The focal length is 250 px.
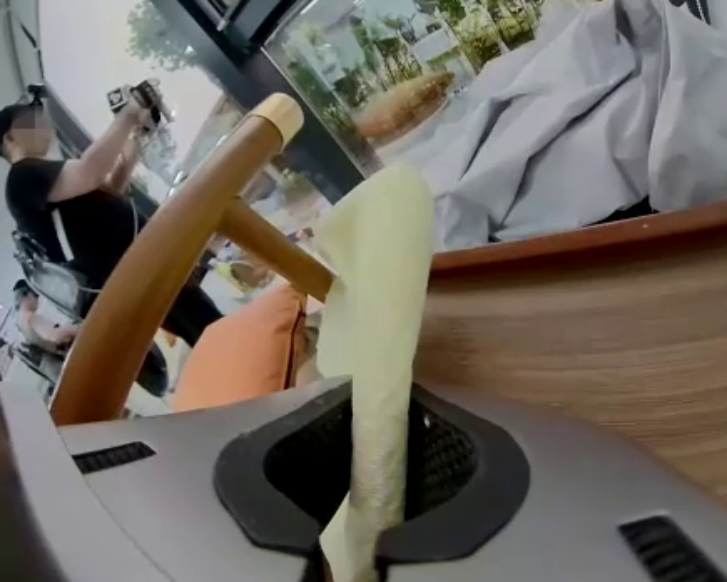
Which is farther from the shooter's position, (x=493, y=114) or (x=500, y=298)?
(x=493, y=114)

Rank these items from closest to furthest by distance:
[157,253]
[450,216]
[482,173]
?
[157,253] → [482,173] → [450,216]

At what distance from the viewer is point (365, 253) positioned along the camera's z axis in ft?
0.307

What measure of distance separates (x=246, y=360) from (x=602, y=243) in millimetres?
521

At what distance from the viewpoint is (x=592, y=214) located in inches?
8.94

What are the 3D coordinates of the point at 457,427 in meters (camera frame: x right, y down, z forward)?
(0.026, 0.039, 0.065)

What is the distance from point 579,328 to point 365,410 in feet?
0.322

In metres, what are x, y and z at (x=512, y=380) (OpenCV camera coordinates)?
(0.067, 0.043, 0.104)

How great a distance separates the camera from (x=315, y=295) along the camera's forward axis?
153mm

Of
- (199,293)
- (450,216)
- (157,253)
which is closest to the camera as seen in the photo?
(157,253)

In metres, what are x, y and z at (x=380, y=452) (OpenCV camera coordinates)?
(0.005, 0.056, 0.081)

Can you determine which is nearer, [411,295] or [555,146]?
[411,295]

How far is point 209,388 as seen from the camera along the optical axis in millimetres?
456

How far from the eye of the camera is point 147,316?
0.081m

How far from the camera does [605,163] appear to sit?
0.630ft

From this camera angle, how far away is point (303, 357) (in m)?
0.491

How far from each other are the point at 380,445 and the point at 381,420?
11mm

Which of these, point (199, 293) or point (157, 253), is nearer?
point (157, 253)

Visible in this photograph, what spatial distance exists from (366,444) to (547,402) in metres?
0.076

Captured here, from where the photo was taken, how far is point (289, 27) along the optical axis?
432 mm

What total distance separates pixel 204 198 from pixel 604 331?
18.6cm

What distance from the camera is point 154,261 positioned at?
8.3cm

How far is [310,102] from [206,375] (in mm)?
734
